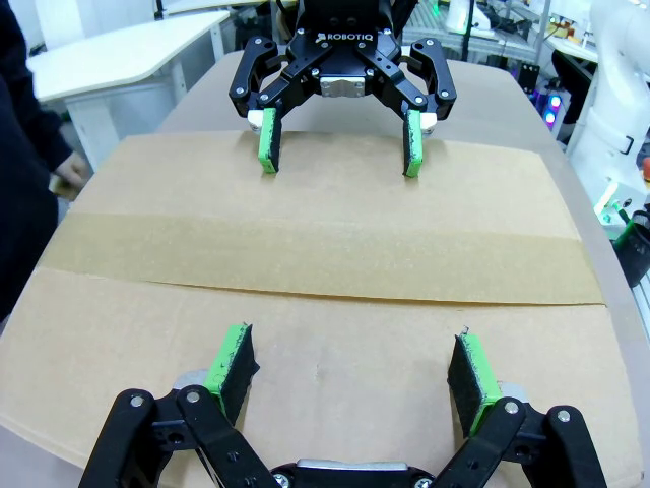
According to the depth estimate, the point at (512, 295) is 159 mm from the camera.
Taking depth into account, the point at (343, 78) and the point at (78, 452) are 244 mm apart.
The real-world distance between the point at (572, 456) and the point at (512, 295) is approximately 100 mm.
